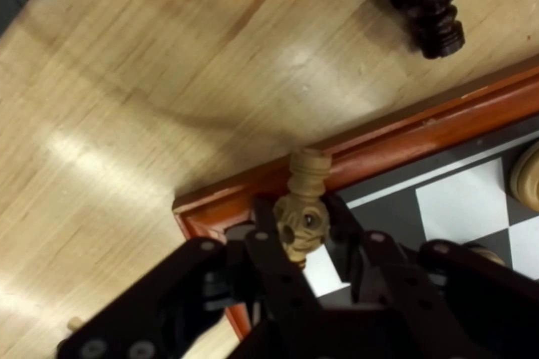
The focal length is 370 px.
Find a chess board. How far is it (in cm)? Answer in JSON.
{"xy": [439, 198], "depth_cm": 16.6}
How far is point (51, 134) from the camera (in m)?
0.16
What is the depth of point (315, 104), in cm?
16.7
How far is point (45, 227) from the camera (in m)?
0.18
